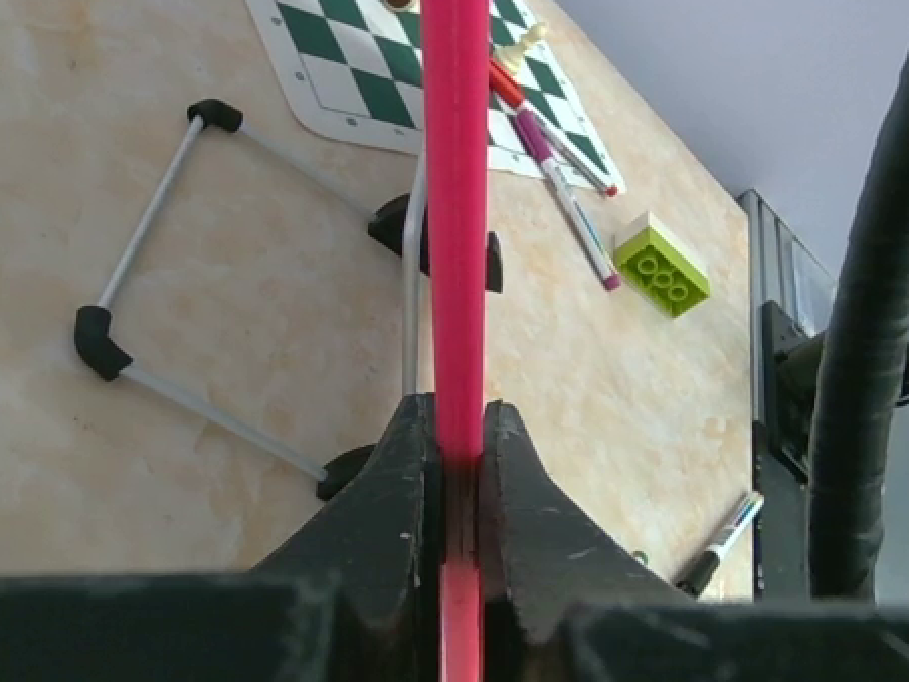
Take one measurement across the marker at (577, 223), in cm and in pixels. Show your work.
Physical size: about 14.0 cm
Opposite edges: (519, 112), (612, 288)
Size in pixels = sqrt((612 - 519)^2 + (288 - 112)^2) = 199 px
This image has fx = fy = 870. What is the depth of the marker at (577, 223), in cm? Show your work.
Distance = focal length * physical size / size in pixels = 870 * 14.0 / 199 = 61.2 cm
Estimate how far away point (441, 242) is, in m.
0.094
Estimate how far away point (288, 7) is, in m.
0.479
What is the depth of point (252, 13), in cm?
45.1
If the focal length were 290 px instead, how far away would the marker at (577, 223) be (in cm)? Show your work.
Distance = focal length * physical size / size in pixels = 290 * 14.0 / 199 = 20.4 cm
